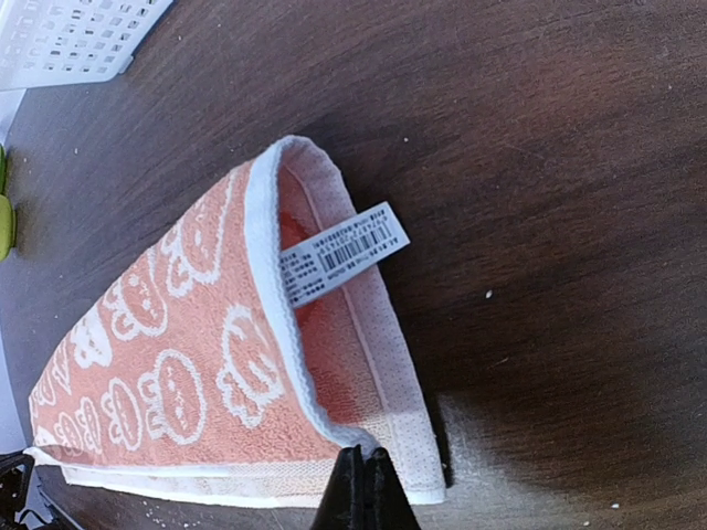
So how far away from us is the surface at x=262, y=294 in this picture (centimeters)? Tell me briefly.
Roughly 9.9cm.
Need depth of the surface at x=181, y=378 from the camera. In centimeters, please. Tell me briefly.
14.7cm, roughly.
As seen in the photo, which lies farther from the camera: the surface at x=212, y=198 or the surface at x=82, y=42? Tell me briefly.
The surface at x=82, y=42 is further away.
distance from the surface at x=212, y=198 to the surface at x=181, y=378 (centimeters)? Tell me briefly.
I get 8.6cm.
Guess how far the surface at x=521, y=77 is from the lens. In centimeters, please. Tell me briefly.
Maybe 9.8cm.
Estimate how far from the lens the surface at x=549, y=513 is. In centimeters, please. Tell me briefly.
The surface at x=549, y=513 sits about 9.4cm away.
